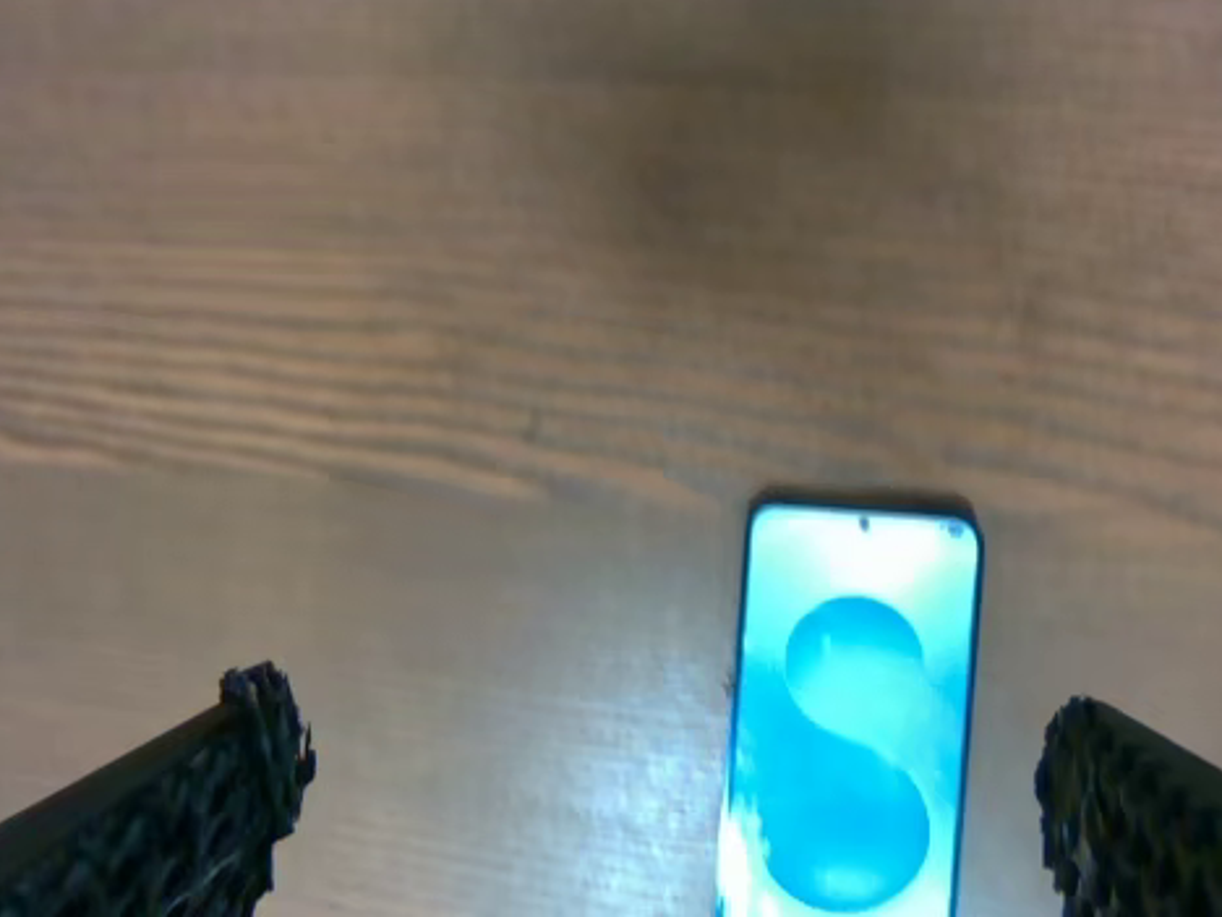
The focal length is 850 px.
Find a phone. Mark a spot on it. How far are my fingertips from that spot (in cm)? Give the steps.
Where the fingertips would meet: at (660, 747), depth ≈ 9.5 cm
Phone: at (862, 563), depth ≈ 27.4 cm
Ahead = object depth - fingertip depth = 27.4 - 9.5 = 17.9 cm
Right of the fingertips ≈ 6.3 cm
Down from the fingertips ≈ 0.3 cm
Straight-line distance = √(ahead² + right² + down²) = √(17.9² + 6.3² + 0.3²) = 19.0 cm
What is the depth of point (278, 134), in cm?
30.5
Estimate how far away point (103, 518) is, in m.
0.31
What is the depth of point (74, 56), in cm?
31.3
